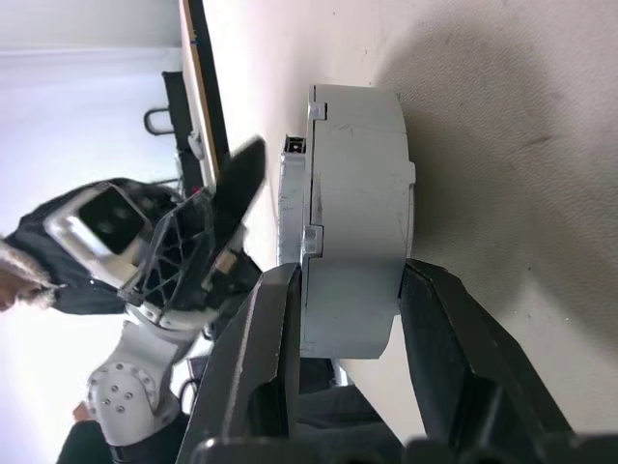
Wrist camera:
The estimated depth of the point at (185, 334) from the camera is 0.258 m.
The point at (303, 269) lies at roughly 0.093 m from the camera.
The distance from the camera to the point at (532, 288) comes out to 0.093 m.
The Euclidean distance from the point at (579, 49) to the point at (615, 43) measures 0.006 m.
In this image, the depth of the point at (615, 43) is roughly 0.067 m.
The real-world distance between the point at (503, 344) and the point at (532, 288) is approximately 0.036 m.
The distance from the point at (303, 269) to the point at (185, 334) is 0.193 m.
